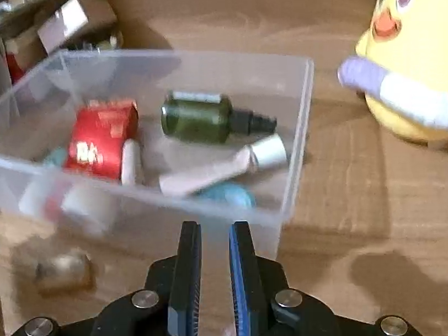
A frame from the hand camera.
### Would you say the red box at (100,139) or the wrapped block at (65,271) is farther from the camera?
the red box

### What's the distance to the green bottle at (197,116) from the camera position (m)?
0.278 meters

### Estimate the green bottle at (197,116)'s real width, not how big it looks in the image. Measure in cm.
4.1 centimeters

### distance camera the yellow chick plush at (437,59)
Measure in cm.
19.8 centimeters

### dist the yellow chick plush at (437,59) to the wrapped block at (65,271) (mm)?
298 millimeters

